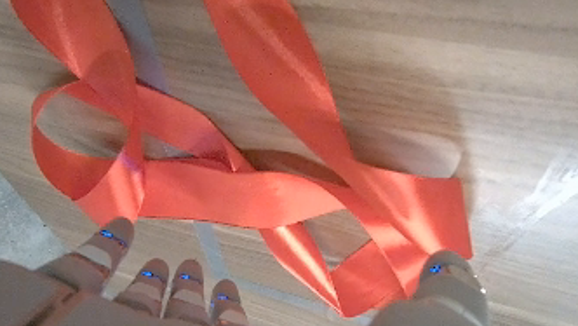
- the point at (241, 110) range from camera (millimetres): 217
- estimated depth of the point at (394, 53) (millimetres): 169
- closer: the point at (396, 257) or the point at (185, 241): point at (396, 257)
